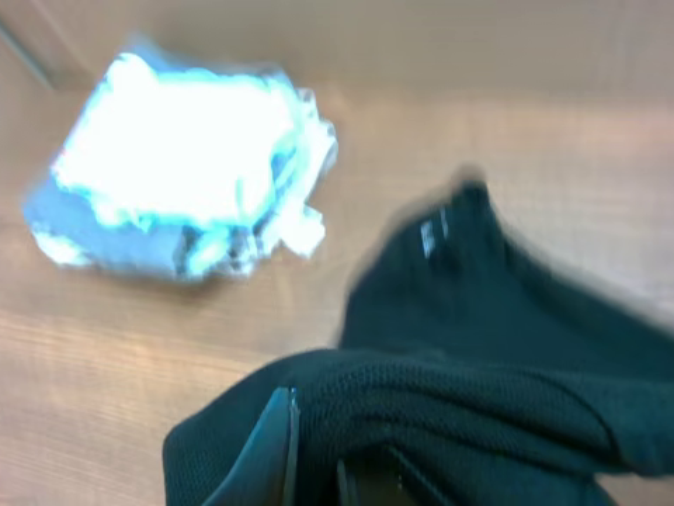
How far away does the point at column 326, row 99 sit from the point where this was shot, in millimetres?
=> I'd estimate 614 millimeters.
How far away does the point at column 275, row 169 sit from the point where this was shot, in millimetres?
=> I'd estimate 455 millimeters.
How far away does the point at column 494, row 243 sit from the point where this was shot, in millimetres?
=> I'd estimate 461 millimeters.
